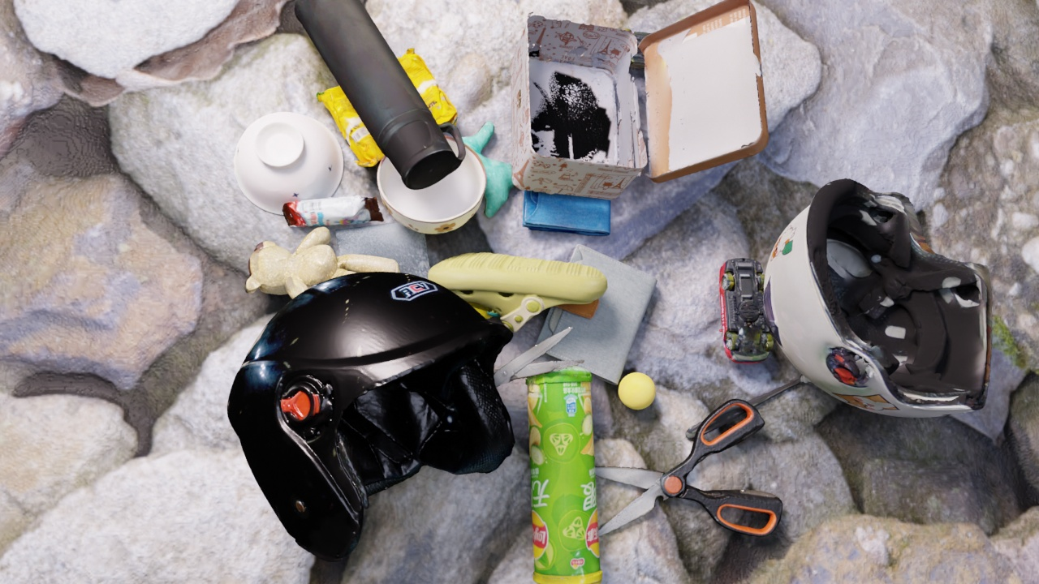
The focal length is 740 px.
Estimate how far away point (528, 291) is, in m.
0.741
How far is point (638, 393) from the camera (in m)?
0.793
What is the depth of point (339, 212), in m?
0.785
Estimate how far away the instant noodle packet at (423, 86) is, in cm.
82.8
